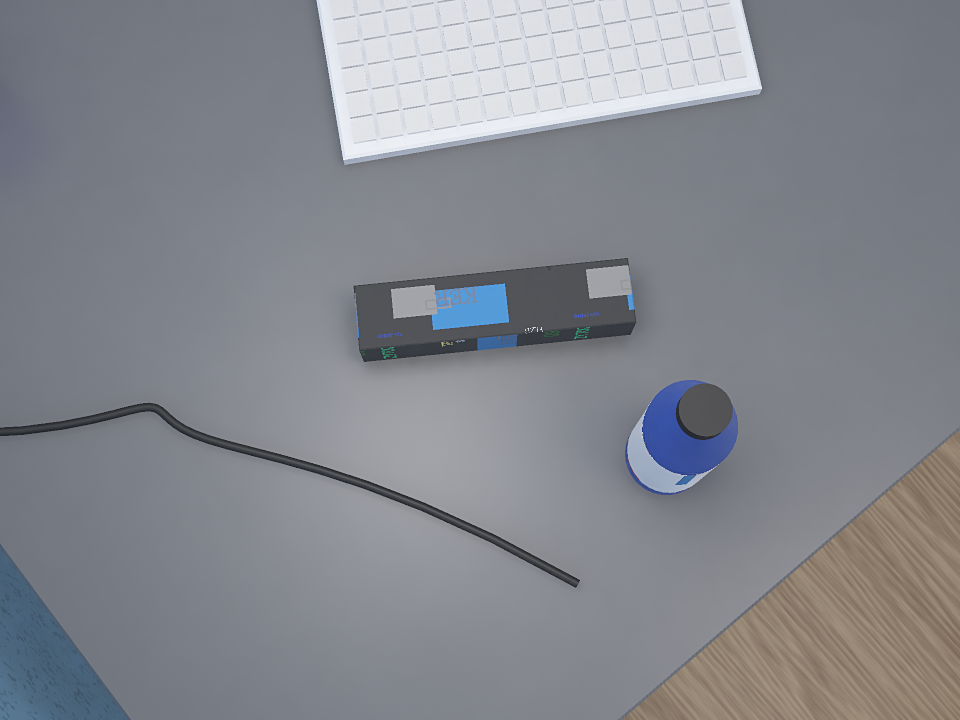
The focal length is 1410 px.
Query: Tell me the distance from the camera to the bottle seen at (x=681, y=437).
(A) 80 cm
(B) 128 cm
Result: (A)
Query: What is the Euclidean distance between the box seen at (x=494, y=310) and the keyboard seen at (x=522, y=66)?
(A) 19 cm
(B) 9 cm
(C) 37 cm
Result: (A)
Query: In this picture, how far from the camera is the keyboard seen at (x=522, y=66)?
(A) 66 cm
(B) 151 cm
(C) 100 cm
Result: (C)
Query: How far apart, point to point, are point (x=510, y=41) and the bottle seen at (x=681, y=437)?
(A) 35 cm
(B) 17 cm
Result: (A)
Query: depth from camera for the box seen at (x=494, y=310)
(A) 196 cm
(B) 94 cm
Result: (B)
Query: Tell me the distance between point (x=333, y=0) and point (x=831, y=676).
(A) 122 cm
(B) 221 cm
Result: (A)
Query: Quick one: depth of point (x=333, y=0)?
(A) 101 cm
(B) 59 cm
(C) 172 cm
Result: (A)
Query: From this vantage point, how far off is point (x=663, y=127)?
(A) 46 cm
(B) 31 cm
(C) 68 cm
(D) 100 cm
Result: (D)
